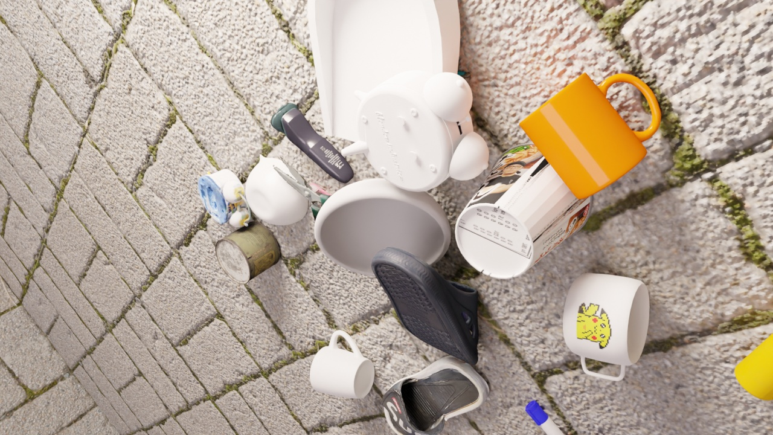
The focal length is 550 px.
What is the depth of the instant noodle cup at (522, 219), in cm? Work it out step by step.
Endpoints: (557, 174), (472, 267)
Actual span: about 13.6 cm
Apparent span = sqrt((557 - 472)^2 + (267 - 174)^2) = 126 px
Distance = focal length * actual span / apparent span = 550 * 13.6 / 126 = 59.4 cm
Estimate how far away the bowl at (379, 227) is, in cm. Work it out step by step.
Endpoints: (314, 226), (450, 226)
Actual span: about 18.0 cm
Apparent span = 450 - 314 = 136 px
Distance = focal length * actual span / apparent span = 550 * 18.0 / 136 = 72.8 cm
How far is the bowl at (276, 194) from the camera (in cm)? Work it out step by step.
Endpoints: (276, 158), (276, 225)
Actual span: about 10.8 cm
Apparent span = 225 - 158 = 67 px
Distance = focal length * actual span / apparent span = 550 * 10.8 / 67 = 88.7 cm
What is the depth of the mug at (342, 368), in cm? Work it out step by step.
Endpoints: (341, 330), (342, 397)
Actual span: about 11.9 cm
Apparent span = sqrt((342 - 341)^2 + (397 - 330)^2) = 67 px
Distance = focal length * actual span / apparent span = 550 * 11.9 / 67 = 97.7 cm
